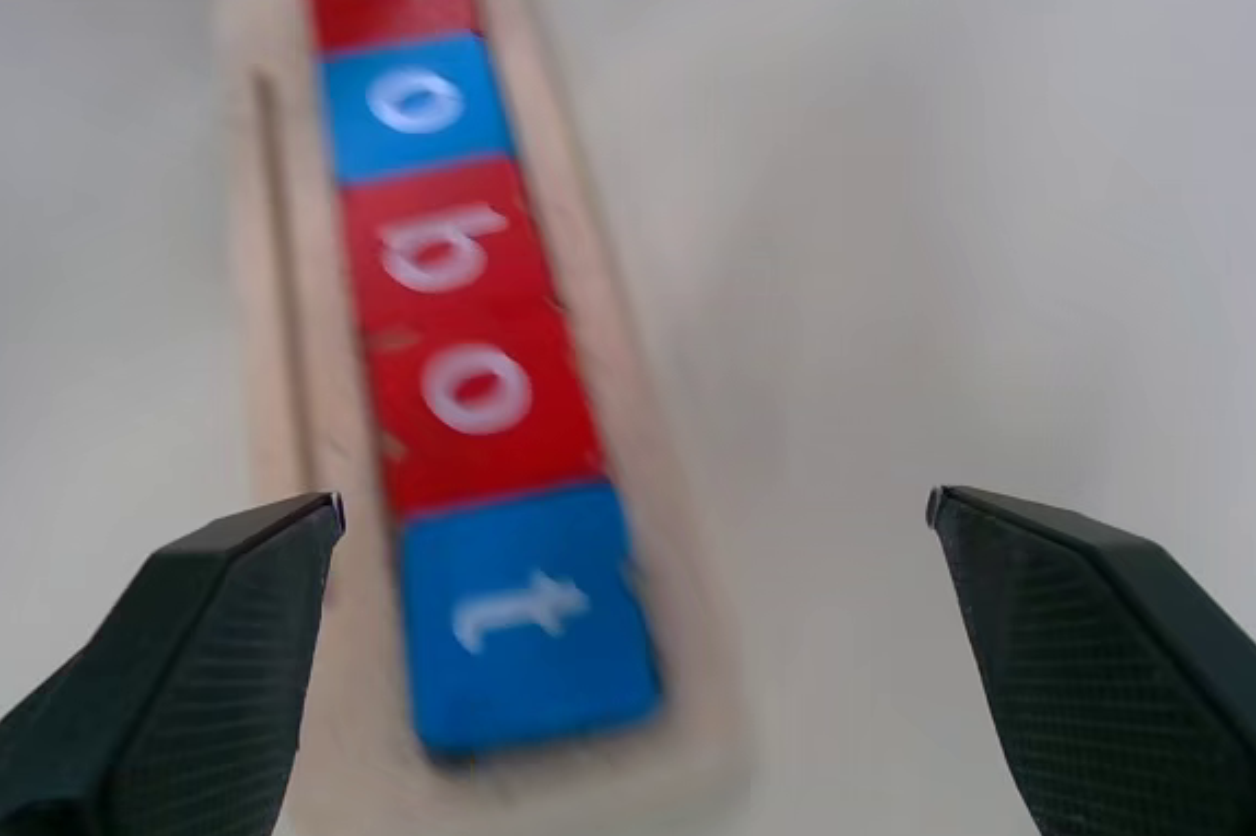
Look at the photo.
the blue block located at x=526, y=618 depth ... 0.114 m
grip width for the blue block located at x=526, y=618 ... 0.031 m
